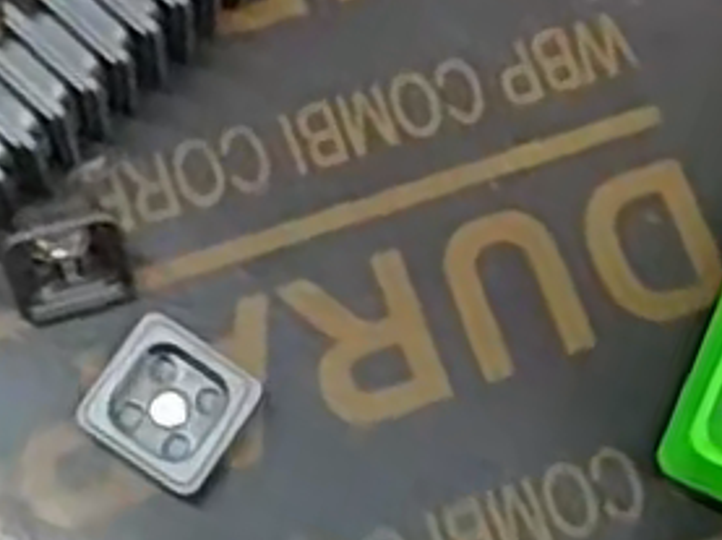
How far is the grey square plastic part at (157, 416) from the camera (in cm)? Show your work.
Edge pixels: (107, 362), (231, 448)
Actual size ≈ 3.3 cm
Size in pixels = √((231 − 107)² + (448 − 362)²) = 151 px
Focal length ≈ 1480 px
Distance from the camera = focal length × actual size / size in pixels = 1480 × 3.3 / 151 = 32.3 cm
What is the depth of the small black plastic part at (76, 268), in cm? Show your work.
Edge pixels: (8, 284), (129, 251)
Actual size ≈ 2.7 cm
Size in pixels = √((129 − 8)² + (284 − 251)²) = 125 px
Distance from the camera = focal length × actual size / size in pixels = 1480 × 2.7 / 125 = 32.0 cm
